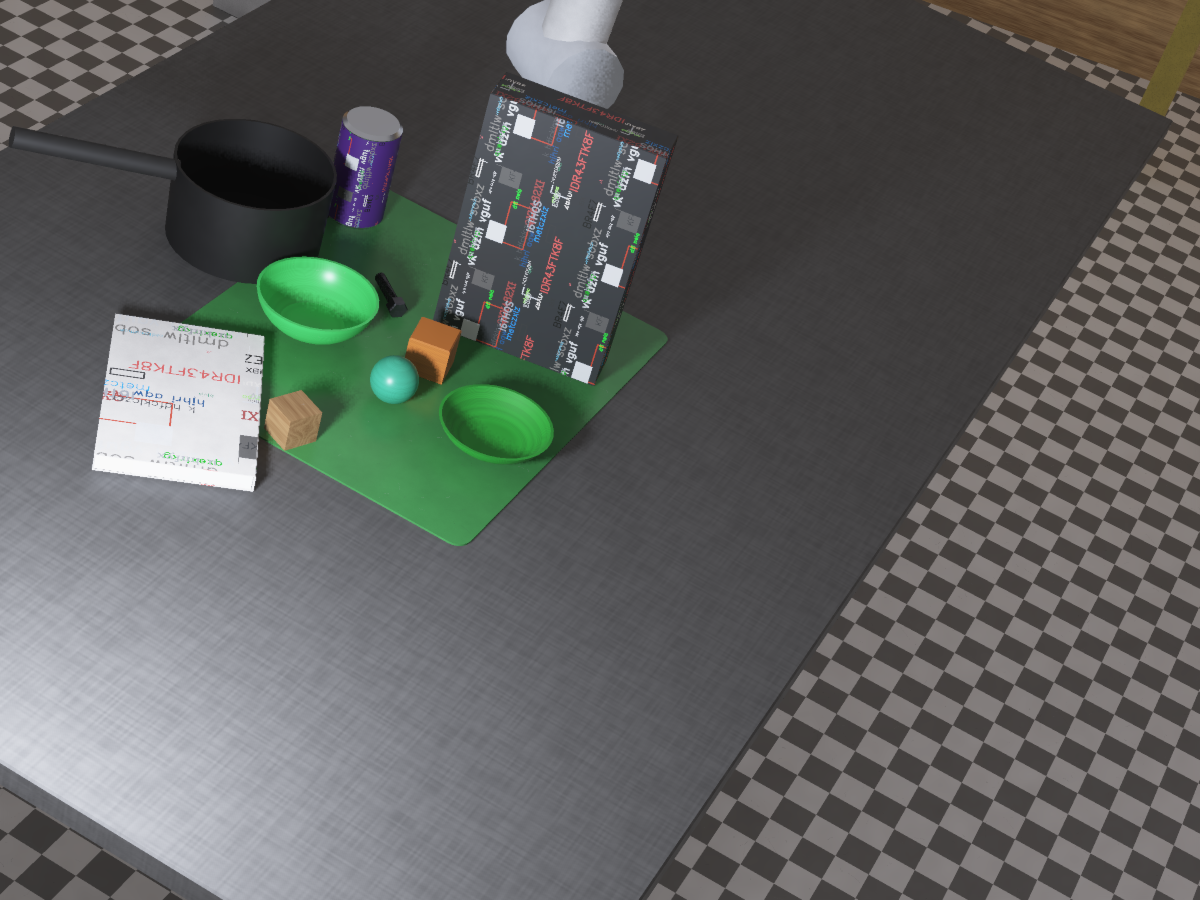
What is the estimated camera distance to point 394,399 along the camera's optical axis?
2.14m

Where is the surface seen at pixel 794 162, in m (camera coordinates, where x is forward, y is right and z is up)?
(2.747, 0.247, 0.365)

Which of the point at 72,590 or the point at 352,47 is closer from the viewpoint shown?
the point at 72,590

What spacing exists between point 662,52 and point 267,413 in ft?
3.39

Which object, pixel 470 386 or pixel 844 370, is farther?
pixel 844 370

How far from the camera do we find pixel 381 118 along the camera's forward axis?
233.7cm

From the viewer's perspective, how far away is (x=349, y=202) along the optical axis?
2.36m

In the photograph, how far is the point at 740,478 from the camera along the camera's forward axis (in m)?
2.22

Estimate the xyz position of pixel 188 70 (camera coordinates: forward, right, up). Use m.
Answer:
(2.550, -0.485, 0.448)

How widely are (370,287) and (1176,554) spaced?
2127 millimetres

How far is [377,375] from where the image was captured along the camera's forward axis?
84.06 inches

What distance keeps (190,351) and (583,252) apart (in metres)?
0.40

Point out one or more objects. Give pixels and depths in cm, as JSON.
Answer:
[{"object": "block", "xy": [292, 420], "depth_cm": 204.7}]

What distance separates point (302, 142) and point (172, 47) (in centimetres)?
216.5

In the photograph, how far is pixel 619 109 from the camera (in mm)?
2738

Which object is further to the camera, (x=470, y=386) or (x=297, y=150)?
(x=297, y=150)

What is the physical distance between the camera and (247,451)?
2023 millimetres

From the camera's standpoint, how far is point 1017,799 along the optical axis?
10.850ft
